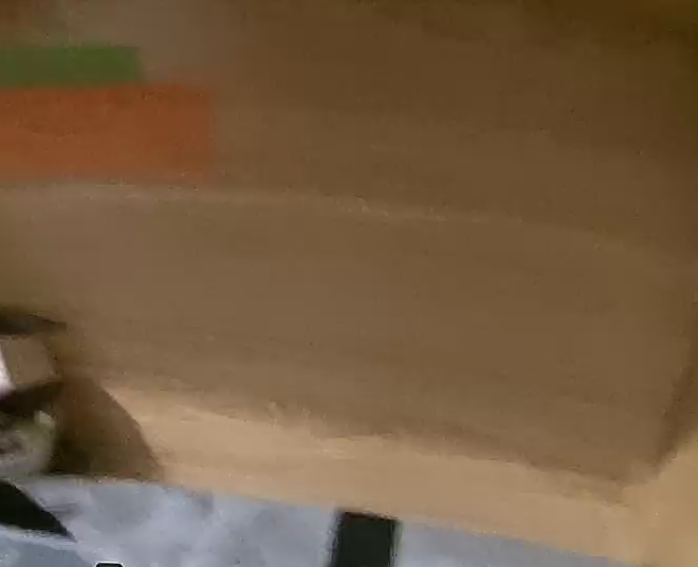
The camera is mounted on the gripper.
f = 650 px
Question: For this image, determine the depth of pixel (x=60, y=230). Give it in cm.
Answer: roughly 41 cm

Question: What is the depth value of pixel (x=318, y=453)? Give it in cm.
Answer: roughly 44 cm

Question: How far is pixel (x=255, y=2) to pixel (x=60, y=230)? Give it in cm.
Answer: roughly 20 cm

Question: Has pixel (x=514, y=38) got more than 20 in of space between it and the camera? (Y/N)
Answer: N

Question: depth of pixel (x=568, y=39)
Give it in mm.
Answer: roughly 348 mm

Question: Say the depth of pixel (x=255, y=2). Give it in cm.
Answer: roughly 36 cm

